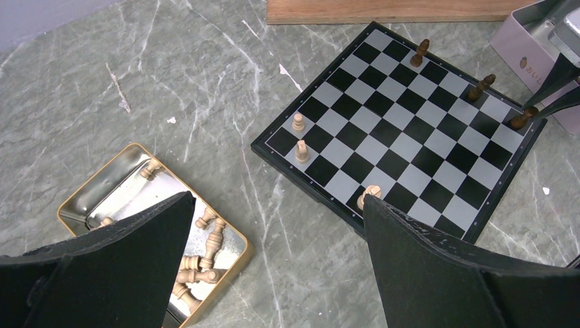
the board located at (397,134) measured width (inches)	11
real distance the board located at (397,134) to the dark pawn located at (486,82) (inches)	5
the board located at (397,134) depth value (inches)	15
